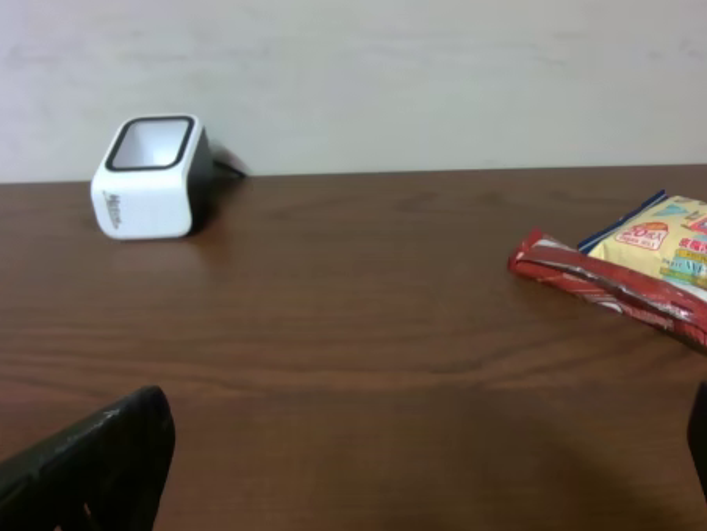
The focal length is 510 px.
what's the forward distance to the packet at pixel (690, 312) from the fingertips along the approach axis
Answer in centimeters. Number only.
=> 21.3
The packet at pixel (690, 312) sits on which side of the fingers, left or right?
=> right
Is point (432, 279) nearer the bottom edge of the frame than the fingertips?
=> no
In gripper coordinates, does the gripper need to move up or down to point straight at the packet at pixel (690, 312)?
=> down
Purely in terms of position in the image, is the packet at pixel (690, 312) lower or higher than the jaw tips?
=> higher
